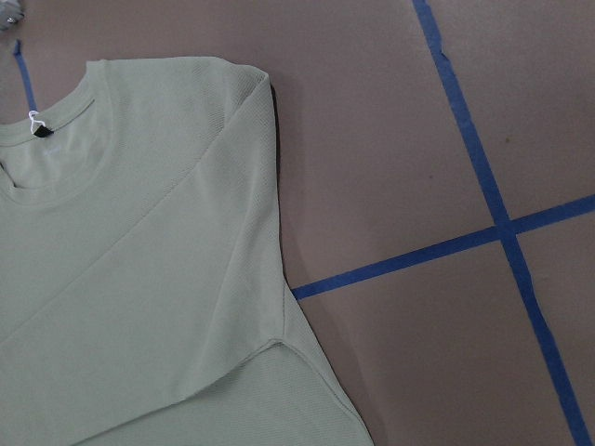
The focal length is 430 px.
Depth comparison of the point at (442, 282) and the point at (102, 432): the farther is the point at (102, 432).
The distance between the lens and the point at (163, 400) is 16 inches.
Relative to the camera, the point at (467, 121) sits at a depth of 12 inches.
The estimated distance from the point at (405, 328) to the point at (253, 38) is 11 inches.
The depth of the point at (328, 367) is 13 inches.
